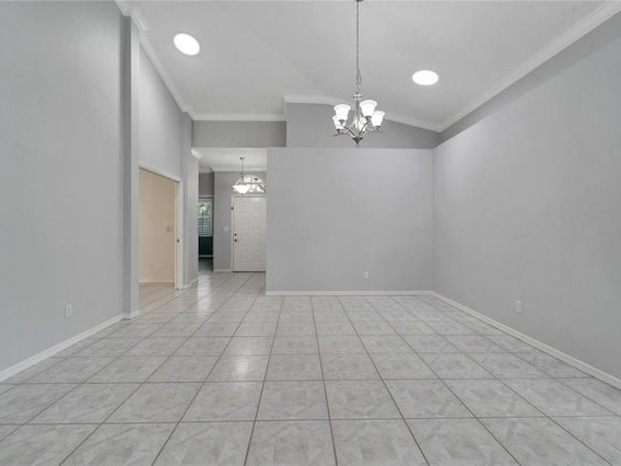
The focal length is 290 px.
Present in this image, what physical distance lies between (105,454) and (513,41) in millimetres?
4901

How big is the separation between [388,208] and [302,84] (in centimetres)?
267

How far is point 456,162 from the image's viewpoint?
4.27 metres

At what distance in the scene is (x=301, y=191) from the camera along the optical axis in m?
5.03

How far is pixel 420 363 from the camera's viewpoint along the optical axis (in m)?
2.46

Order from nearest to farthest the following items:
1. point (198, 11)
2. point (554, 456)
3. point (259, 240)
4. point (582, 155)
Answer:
1. point (554, 456)
2. point (582, 155)
3. point (198, 11)
4. point (259, 240)

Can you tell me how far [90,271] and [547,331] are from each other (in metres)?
4.65

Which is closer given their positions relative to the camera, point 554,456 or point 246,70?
point 554,456

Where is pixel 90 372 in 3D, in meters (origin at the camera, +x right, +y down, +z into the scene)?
(-1.78, 1.12, 2.29)

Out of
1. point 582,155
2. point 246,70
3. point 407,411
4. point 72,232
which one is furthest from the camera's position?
point 246,70

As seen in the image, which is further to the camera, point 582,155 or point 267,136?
point 267,136

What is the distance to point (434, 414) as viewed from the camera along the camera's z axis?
1.77 m

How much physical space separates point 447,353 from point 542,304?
106cm

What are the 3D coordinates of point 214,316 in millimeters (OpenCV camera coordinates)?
(-1292, 1125, 3845)

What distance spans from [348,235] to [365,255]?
469 millimetres

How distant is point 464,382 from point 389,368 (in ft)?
1.78

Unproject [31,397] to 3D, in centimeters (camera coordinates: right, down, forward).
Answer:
(-190, 112, 194)

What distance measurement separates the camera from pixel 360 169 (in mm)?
5042

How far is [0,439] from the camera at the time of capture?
1542 mm

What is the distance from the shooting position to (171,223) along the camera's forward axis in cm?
650

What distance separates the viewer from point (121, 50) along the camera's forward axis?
3615 mm

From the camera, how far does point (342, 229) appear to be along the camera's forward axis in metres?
5.06

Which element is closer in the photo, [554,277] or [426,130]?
[554,277]
